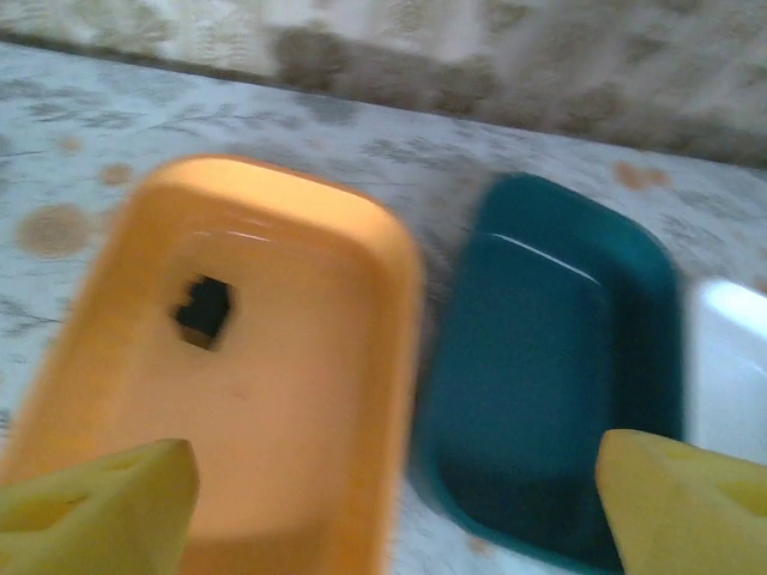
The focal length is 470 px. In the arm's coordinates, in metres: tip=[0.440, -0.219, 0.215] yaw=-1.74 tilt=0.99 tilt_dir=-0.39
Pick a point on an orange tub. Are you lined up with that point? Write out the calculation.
Orange tub: pixel (281, 368)
Going straight down, the gripper lands at: (288, 514)
Error right in the picture ≈ -0.012 m
Error up in the picture ≈ 0.081 m
Picture right, in the arm's axes = (cos(yaw), sin(yaw)) = (cos(-1.74), sin(-1.74)) = (-0.168, -0.986)
Picture up, in the arm's axes = (-sin(yaw), cos(yaw)) = (0.986, -0.168)
Move = error right × picture right + error up × picture up = -0.012 × (-0.168, -0.986) + 0.081 × (0.986, -0.168) = (0.082, -0.002) m
Goal = tip + move = (0.440, -0.219) + (0.082, -0.002) = (0.522, -0.221) m
Length of the move = √(0.082² + (-0.002)²) = 0.082 m
Lined up (within 0.02 m)? 0.082 ≥ 0.02, so no
